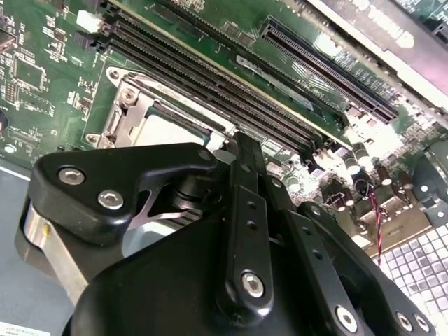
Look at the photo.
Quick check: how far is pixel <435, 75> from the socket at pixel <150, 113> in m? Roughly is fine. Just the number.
0.14
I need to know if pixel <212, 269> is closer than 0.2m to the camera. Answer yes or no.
Yes
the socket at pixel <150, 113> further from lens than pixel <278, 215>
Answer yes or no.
Yes
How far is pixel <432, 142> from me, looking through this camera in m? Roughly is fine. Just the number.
0.17
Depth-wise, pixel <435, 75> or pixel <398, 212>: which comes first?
pixel <435, 75>
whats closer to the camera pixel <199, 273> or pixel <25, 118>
pixel <199, 273>
